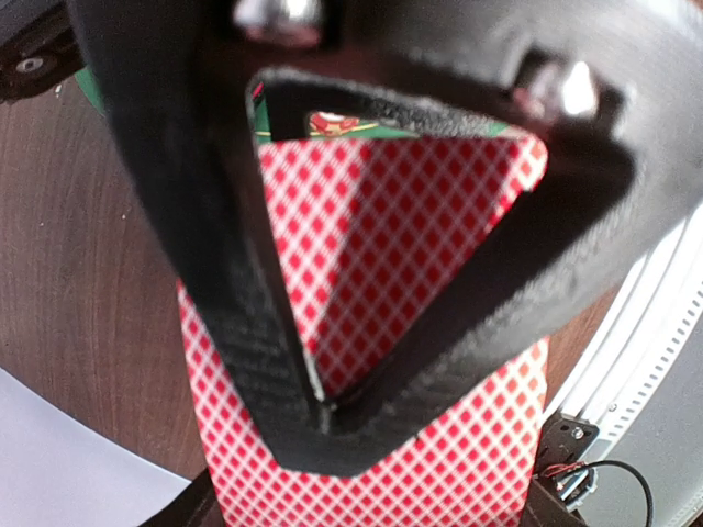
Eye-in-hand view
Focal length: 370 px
Seen from the camera, the spot at pixel (x=424, y=405) lies at a depth of 0.043 m.
Depth-wise, of the deck @ (x=417, y=243) and the spot at pixel (x=648, y=350), the nearer is the deck @ (x=417, y=243).
Measured from the camera, the spot at pixel (x=186, y=85) is 0.030 m away.
The spot at pixel (x=588, y=500) sits 0.351 m from the camera.
Taking depth into account, the deck @ (x=417, y=243) and the spot at pixel (x=588, y=500) are 0.507 m apart.
Seen from the camera, the spot at pixel (x=662, y=278) lies at a depth of 0.263 m.
